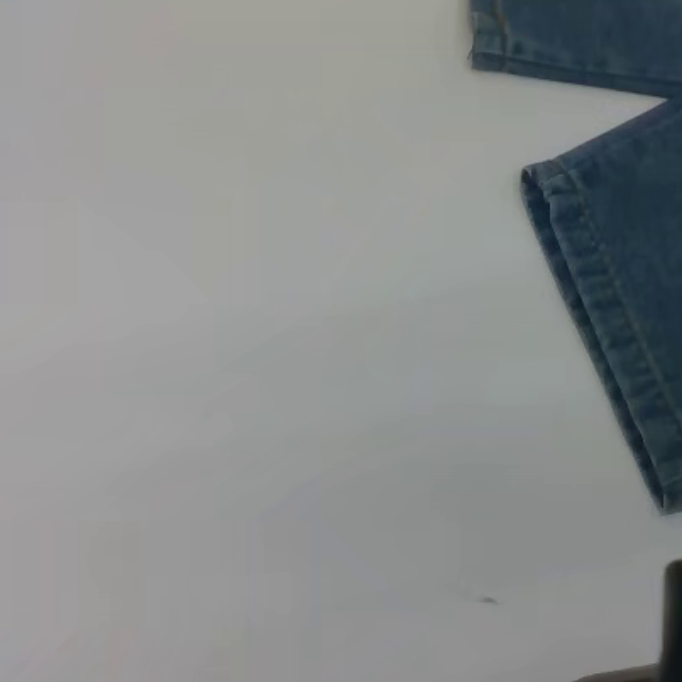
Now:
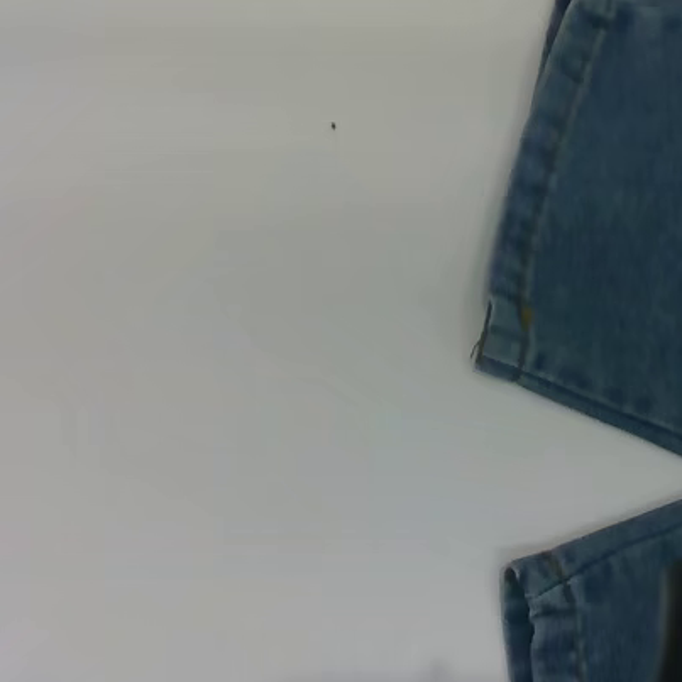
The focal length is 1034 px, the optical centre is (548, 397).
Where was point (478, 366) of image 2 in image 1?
[474, 64]
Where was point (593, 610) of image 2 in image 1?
[590, 189]
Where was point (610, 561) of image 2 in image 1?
[596, 158]
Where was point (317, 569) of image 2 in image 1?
[391, 200]
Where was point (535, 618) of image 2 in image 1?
[549, 197]
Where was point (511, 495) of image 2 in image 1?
[519, 143]
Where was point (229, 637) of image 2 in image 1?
[339, 242]
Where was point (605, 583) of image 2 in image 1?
[595, 172]
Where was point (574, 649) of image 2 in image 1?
[582, 215]
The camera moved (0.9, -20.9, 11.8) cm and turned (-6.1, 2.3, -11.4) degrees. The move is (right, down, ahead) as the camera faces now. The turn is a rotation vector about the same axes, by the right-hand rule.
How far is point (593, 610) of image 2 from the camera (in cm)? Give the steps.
Match in image 1: (590, 189)
Lens distortion: small
Without the rotation = (590, 189) rotated by (6.1, -2.3, 11.4) degrees = (602, 81)
Shift in y = 81 - 610 = -529 px
Pixels from centre = 81 - 397 = -316 px
Depth = (focal length * move down - pixels from centre * move ahead) / shift = (1034 * (-20.9) - (-316) * 11.8) / (-529) = (-21610.6 - (-3728.8)) / (-529) = -17881.8 / (-529) = 33.8 cm
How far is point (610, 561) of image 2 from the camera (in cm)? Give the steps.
Match in image 1: (596, 158)
Lens distortion: small
Without the rotation = (596, 158) rotated by (6.1, -2.3, 11.4) degrees = (614, 51)
Shift in y = 51 - 561 = -510 px
Pixels from centre = 51 - 397 = -346 px
Depth = (focal length * move down - pixels from centre * move ahead) / shift = (1034 * (-20.9) - (-346) * 11.8) / (-510) = (-21610.6 - (-4082.8)) / (-510) = -17527.8 / (-510) = 34.4 cm
